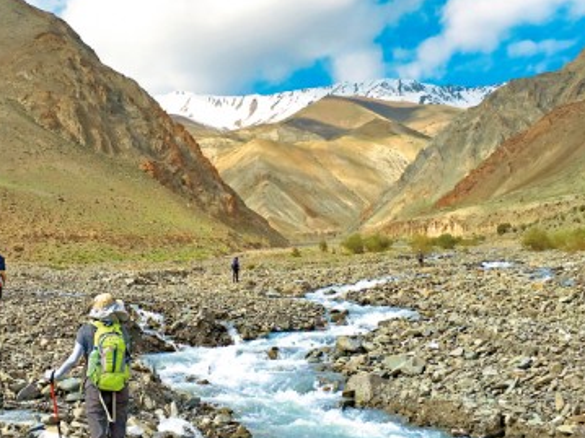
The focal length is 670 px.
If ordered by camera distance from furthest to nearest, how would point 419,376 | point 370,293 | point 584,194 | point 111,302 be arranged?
point 584,194 > point 370,293 > point 419,376 > point 111,302

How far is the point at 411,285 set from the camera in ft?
109

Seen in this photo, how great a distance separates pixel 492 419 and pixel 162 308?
16.5 m

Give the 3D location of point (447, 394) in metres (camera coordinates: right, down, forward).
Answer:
(3.34, 3.82, 15.03)

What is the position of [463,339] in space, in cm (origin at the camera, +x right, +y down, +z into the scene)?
(475, 336, 1930)

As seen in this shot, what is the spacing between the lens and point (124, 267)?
163ft

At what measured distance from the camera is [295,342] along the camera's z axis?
22.4m

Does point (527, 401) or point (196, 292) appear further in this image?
point (196, 292)

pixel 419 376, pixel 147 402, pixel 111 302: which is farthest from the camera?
pixel 419 376

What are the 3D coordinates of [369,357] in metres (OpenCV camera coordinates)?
(2.08, 3.80, 18.77)

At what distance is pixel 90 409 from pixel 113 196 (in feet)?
208

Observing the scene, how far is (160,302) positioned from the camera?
2893 centimetres

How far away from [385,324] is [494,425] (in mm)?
10299

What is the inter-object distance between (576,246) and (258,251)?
1307 inches

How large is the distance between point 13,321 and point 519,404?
613 inches

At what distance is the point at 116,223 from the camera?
211 ft

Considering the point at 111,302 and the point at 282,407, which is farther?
the point at 282,407

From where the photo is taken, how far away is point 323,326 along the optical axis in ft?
82.6

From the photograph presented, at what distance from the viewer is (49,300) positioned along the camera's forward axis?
27950mm

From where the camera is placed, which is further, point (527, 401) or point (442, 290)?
point (442, 290)

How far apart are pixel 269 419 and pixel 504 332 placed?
27.9ft

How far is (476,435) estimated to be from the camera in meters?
13.3

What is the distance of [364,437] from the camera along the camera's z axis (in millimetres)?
13549
